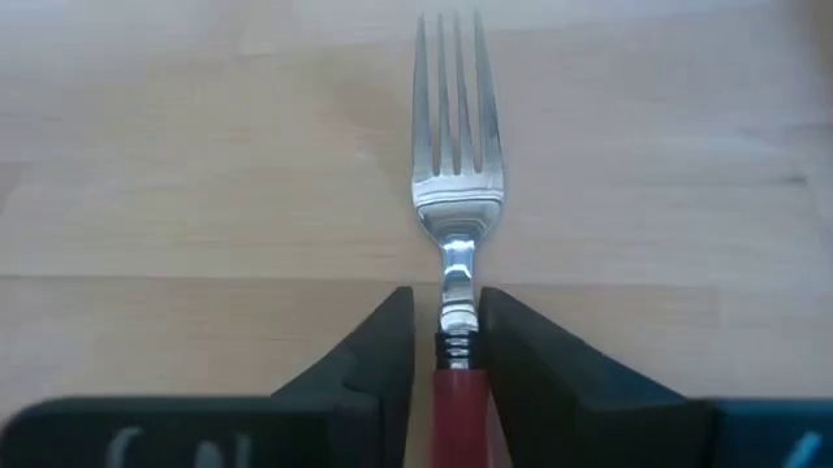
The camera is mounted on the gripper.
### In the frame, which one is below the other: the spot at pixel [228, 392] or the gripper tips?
The spot at pixel [228, 392]

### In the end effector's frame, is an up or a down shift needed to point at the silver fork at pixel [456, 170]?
Up

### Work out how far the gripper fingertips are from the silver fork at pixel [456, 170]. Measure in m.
About 0.037 m

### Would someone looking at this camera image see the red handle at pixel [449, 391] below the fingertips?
Yep

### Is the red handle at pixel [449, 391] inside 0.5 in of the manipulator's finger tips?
Nope

